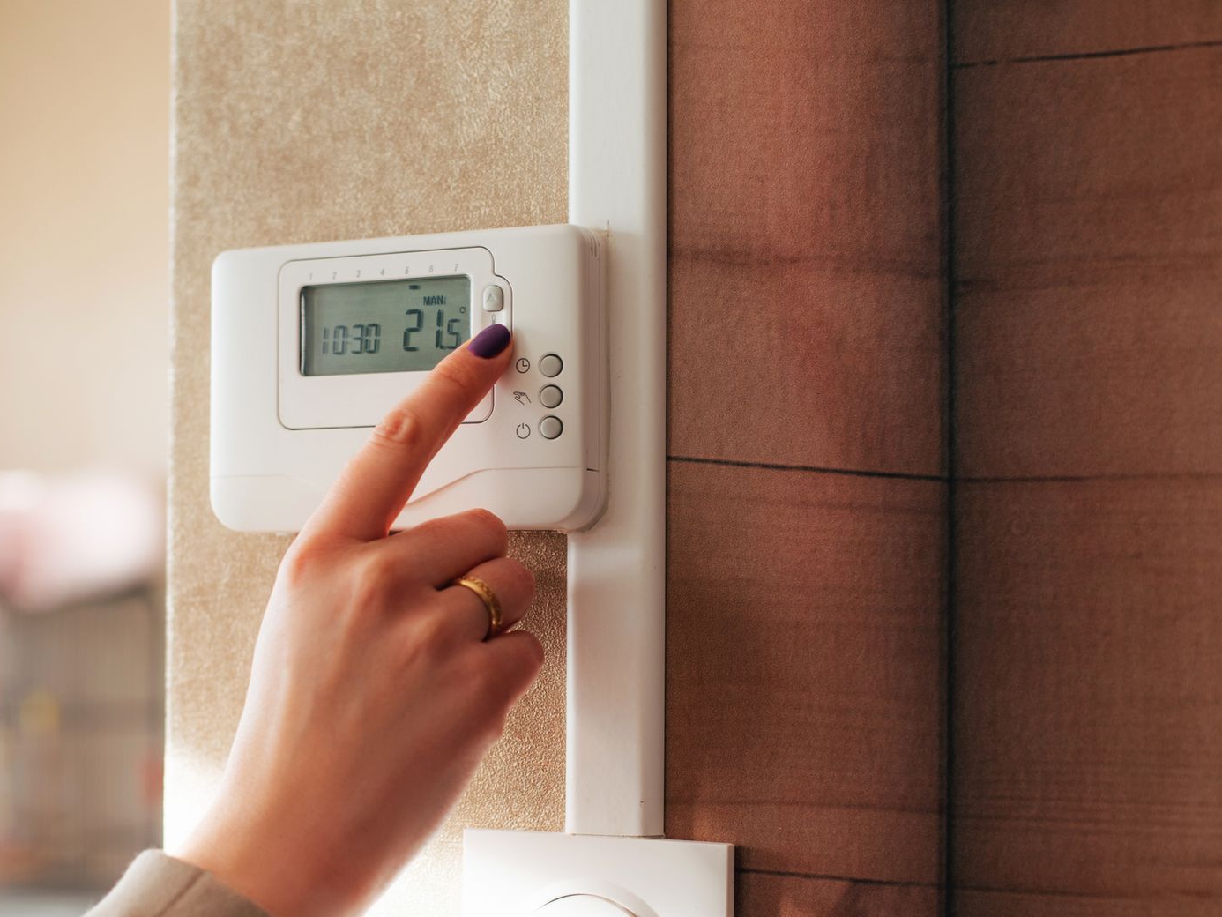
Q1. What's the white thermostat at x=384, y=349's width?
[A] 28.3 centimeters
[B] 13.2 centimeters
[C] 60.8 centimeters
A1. B

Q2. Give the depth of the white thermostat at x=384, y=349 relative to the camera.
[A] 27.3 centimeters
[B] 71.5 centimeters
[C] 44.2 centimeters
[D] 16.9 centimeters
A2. B

